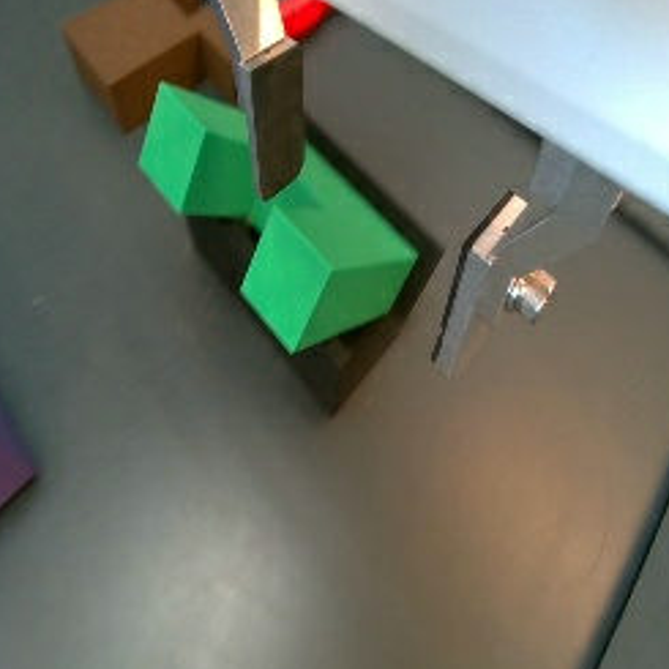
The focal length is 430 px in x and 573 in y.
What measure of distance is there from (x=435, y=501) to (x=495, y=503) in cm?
3.2

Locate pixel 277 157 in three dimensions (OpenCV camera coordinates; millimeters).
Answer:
(-21, -48, 155)

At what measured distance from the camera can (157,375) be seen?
0.230 m

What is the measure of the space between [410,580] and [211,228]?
0.542 ft

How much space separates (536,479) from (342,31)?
296mm

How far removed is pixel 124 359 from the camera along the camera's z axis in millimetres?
232

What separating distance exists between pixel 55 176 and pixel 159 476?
0.173m

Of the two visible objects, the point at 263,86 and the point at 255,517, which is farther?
the point at 255,517

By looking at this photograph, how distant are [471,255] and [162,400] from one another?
179mm

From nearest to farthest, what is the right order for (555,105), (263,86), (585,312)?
(555,105)
(263,86)
(585,312)

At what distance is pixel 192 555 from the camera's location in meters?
0.198

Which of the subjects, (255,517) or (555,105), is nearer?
(555,105)

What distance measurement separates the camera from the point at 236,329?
245mm

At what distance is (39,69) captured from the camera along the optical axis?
30.8 cm

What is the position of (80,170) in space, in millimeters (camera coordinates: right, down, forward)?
(-167, -81, 277)

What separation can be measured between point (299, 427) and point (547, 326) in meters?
0.161

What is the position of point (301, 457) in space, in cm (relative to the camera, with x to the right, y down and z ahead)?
(-1.7, 4.8, 22.0)

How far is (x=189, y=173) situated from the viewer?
177mm

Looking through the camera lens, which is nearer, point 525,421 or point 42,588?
point 42,588

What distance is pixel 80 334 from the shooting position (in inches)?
9.23

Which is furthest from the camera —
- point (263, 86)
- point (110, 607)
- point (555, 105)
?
point (110, 607)

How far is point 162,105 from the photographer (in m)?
0.180

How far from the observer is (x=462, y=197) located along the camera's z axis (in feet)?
0.978
